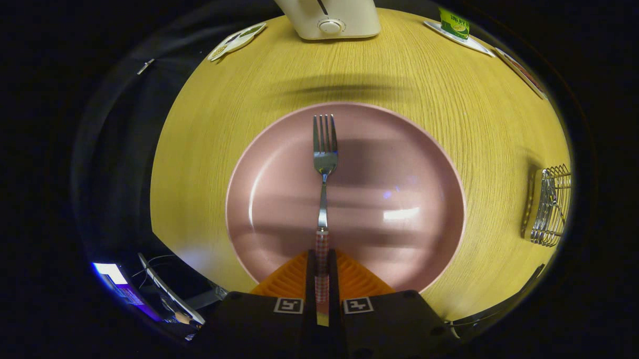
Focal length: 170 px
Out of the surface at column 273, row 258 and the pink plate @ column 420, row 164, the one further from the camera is the surface at column 273, row 258.
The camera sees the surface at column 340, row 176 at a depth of 146 mm.
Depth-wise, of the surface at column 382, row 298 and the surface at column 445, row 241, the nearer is the surface at column 382, row 298.
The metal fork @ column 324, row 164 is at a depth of 146 mm.
